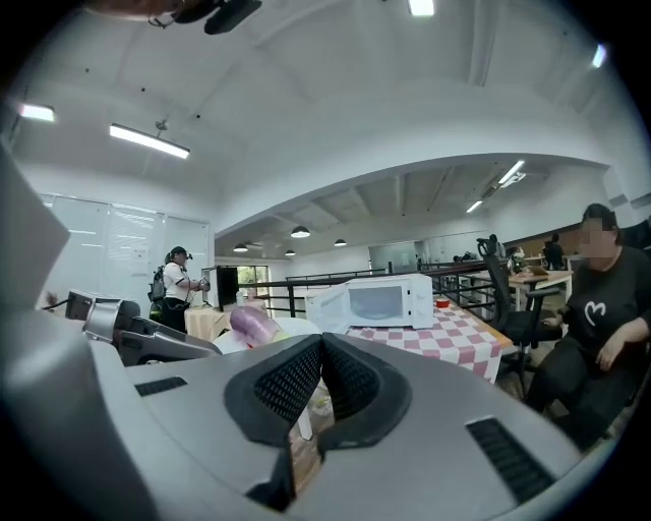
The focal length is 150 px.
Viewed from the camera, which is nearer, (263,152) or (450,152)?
(450,152)

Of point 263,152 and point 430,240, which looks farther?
point 430,240

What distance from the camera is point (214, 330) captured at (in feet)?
4.120

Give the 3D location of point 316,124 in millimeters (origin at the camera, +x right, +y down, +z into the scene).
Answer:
(-136, -2195, 2087)

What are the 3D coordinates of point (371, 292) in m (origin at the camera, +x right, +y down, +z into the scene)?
(0.270, 0.207, 0.853)

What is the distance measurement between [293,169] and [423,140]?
6.158 feet

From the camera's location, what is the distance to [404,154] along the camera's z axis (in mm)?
1510

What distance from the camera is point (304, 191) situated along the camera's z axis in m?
2.076

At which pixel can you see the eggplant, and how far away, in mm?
(250, 324), 183 mm

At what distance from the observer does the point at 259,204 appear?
2.489 metres

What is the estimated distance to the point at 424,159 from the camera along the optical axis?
1.404 m

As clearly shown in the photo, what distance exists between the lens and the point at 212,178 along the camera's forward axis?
2939 millimetres

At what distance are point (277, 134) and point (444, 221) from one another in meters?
6.310

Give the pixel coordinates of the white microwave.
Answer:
(376, 300)

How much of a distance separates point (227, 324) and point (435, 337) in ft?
5.486

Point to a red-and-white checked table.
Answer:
[448, 331]

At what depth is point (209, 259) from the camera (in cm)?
292.8

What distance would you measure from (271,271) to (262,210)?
415.3 centimetres

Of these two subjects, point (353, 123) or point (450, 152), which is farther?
point (353, 123)

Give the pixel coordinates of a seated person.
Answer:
[599,315]

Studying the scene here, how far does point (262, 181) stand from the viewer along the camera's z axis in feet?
8.273
